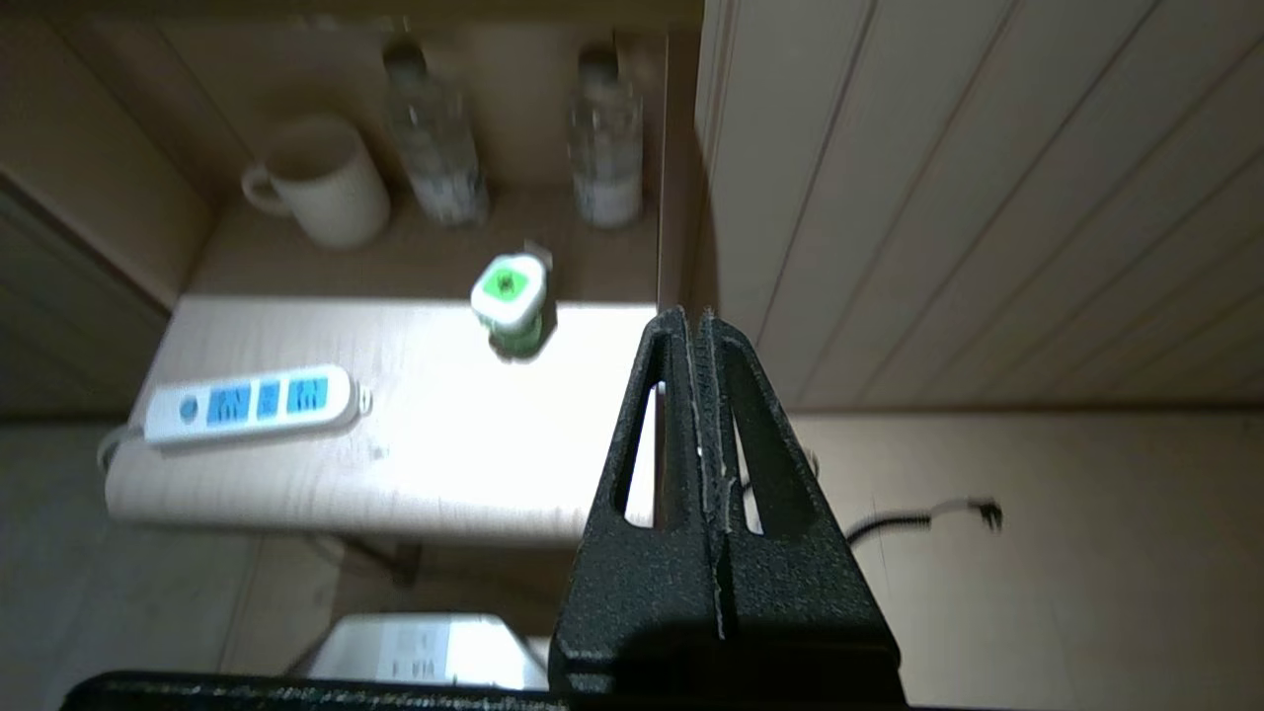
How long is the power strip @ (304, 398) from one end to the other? ~18.5 cm
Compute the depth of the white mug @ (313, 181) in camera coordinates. ~55.5 cm
